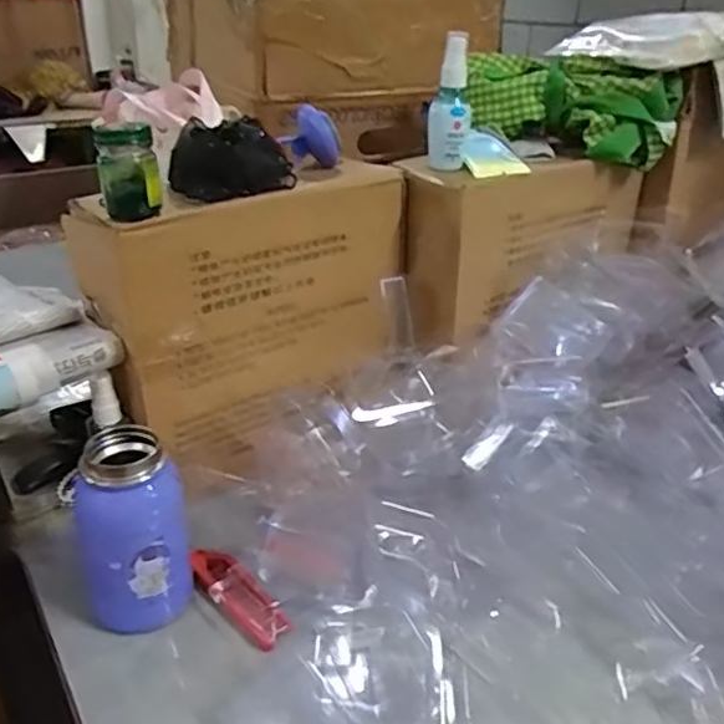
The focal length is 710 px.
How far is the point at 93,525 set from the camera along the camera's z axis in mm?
496

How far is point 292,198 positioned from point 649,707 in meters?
0.465

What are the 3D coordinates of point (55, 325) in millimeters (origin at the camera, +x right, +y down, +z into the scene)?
(-260, -31, 600)

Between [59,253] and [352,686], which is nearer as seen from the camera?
[352,686]

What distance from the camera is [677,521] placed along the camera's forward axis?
0.587m

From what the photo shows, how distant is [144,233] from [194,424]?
181 mm

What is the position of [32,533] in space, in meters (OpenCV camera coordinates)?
(-0.294, 0.152, 0.635)

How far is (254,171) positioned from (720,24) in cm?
49.1

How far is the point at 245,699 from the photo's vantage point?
47.6cm

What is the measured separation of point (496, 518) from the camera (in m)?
0.586

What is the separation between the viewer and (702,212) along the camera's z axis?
0.792 m

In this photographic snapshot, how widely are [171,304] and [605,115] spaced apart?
1.518 ft

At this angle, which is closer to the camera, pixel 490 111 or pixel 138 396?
pixel 138 396

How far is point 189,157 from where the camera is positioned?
1.930 ft

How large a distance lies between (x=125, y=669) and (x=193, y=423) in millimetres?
207

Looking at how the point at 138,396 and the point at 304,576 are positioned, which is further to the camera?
the point at 138,396

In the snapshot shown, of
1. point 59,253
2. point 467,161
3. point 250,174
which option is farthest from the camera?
point 59,253

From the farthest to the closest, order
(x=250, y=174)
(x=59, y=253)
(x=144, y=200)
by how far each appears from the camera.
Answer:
1. (x=59, y=253)
2. (x=250, y=174)
3. (x=144, y=200)

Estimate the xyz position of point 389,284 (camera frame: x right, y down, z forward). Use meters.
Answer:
(0.026, -0.074, 0.676)

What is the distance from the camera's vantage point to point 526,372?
25.48 inches

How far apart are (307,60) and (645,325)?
47.5 cm

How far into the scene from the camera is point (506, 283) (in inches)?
28.24

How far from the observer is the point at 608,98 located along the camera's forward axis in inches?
27.82
